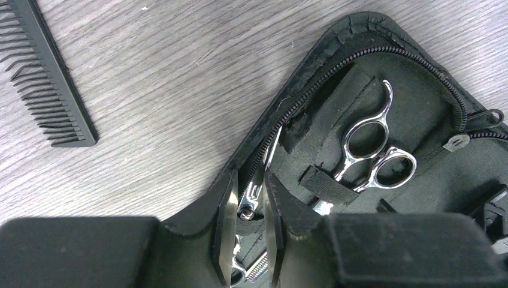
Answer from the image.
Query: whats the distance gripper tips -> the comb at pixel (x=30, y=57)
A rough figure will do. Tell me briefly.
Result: My estimate: 12 centimetres.
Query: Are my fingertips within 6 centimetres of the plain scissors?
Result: no
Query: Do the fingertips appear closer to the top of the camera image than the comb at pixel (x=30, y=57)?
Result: No.
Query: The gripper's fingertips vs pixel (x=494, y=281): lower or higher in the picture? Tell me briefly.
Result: The gripper's fingertips are higher in the picture.
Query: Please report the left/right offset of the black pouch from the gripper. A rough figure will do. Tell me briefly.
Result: 11 centimetres to the right, roughly.
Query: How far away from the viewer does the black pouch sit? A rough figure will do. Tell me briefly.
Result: Close to 14 centimetres.
